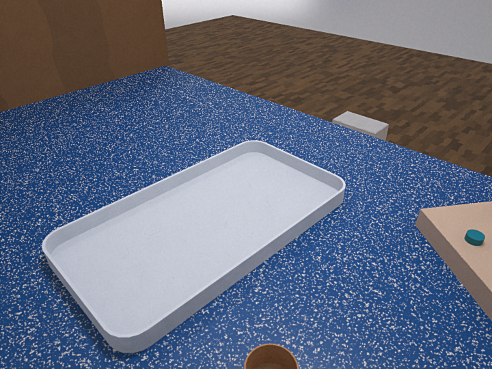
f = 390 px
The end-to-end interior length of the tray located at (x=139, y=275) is 13.2 inches.
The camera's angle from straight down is 56°.
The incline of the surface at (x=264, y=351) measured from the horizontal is 87°.
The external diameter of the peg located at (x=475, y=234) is 0.7 inches.
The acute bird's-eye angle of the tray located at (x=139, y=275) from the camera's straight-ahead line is 46°.
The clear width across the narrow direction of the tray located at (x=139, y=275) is 7.1 inches.
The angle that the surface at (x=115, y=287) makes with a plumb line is 90°.
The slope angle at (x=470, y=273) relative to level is 89°.
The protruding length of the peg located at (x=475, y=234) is 0.3 inches.
